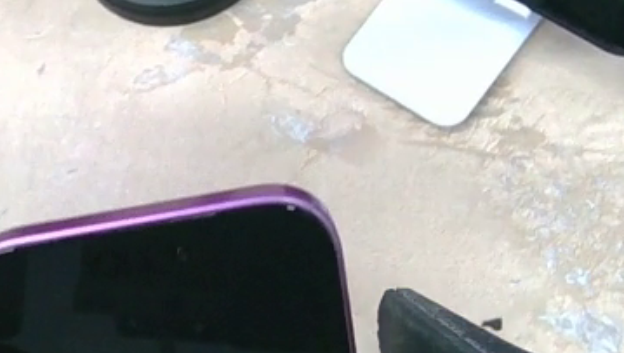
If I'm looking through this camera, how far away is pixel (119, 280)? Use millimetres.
131 mm

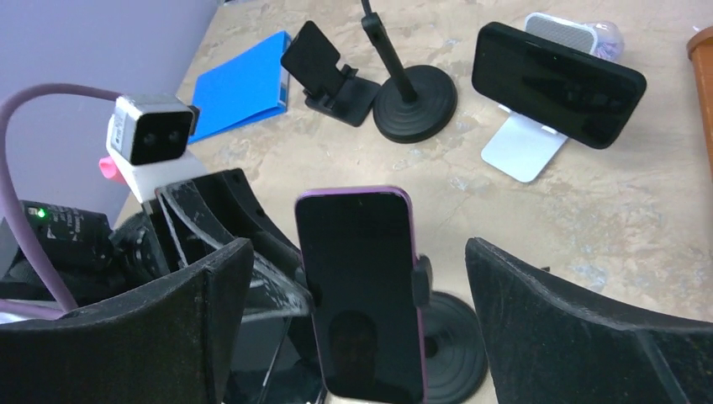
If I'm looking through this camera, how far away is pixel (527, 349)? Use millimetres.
95 mm

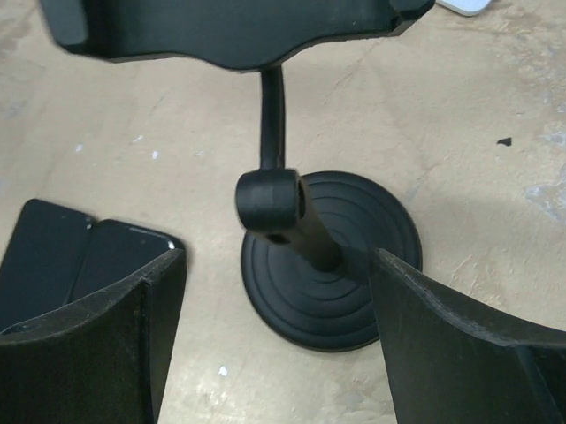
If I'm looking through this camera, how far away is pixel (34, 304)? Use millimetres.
278 mm

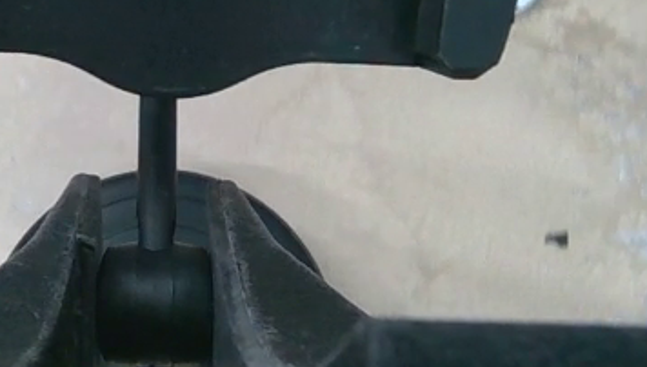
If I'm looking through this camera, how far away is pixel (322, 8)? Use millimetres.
98 mm

